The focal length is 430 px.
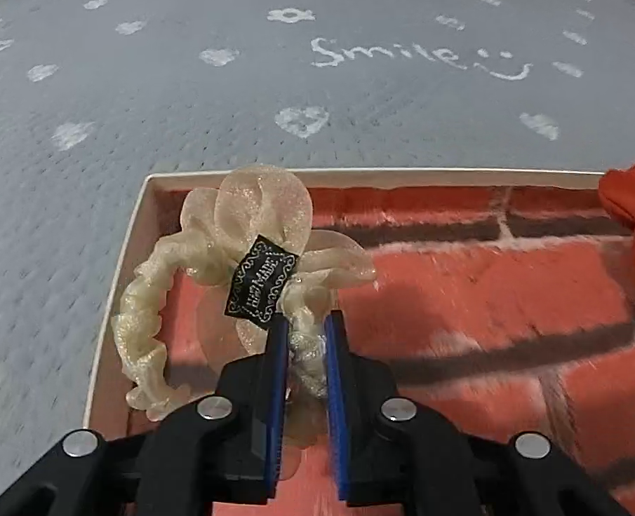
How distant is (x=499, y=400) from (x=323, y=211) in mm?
141

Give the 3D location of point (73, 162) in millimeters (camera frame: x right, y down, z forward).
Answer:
(-182, -68, 281)

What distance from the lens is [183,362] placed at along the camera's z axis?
195mm

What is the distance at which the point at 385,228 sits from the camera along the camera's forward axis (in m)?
0.247

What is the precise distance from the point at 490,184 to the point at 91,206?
0.252 metres

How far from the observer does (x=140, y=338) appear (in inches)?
4.38

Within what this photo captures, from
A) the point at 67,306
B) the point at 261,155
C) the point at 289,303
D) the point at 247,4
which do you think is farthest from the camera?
the point at 247,4

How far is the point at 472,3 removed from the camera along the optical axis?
0.508 metres

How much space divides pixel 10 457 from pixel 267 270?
16.6 centimetres

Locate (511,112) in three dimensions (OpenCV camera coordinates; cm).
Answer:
(17.0, -12.3, 33.4)

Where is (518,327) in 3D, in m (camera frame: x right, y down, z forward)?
(0.105, 0.038, 0.209)

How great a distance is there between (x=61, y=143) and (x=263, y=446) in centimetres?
32.0

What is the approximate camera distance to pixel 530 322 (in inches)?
8.32

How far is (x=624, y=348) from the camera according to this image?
200mm

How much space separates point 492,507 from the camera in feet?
0.213

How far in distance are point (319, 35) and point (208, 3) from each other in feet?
0.597

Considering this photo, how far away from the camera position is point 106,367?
0.165 meters

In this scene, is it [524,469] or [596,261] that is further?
[596,261]

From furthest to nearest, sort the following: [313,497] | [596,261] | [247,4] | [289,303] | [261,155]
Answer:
[247,4]
[261,155]
[596,261]
[313,497]
[289,303]

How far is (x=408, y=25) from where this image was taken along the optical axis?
435mm

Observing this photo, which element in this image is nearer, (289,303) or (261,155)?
(289,303)

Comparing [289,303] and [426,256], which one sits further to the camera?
[426,256]

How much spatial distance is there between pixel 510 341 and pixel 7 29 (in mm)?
723
